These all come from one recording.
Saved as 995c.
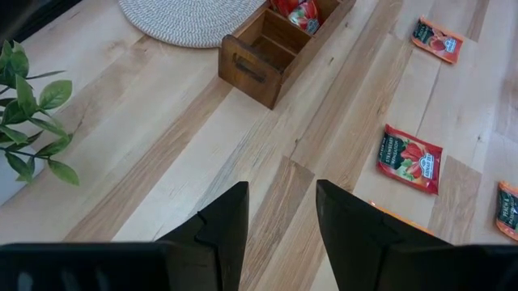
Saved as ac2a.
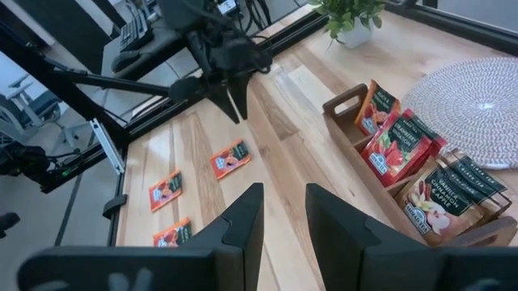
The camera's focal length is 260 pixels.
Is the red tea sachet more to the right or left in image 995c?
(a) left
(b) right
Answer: b
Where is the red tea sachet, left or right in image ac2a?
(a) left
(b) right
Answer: b
